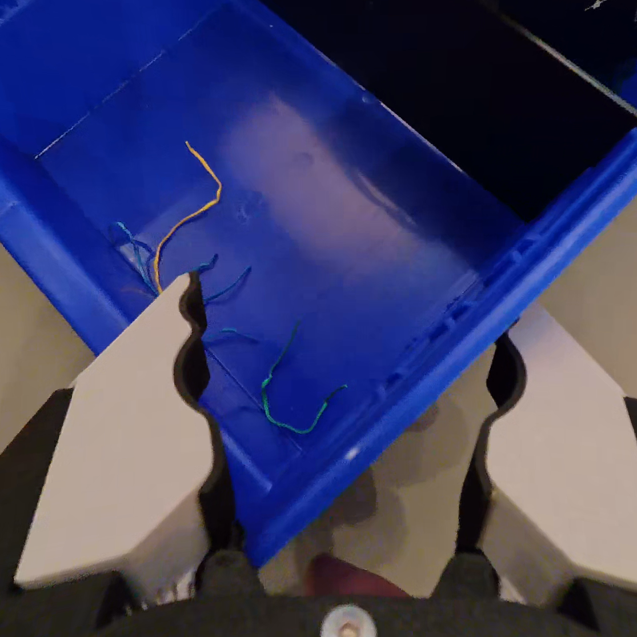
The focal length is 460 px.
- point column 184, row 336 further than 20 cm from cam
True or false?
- false
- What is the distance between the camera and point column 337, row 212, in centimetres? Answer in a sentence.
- The depth of point column 337, row 212 is 19.6 cm.
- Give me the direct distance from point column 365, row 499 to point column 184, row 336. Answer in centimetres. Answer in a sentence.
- Measured in 3D, the distance from point column 365, row 499 to point column 184, row 336 is 10.6 cm.
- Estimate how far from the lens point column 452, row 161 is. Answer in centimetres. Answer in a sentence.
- From the lens, point column 452, row 161 is about 19.4 cm away.
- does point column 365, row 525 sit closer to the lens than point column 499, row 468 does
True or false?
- false
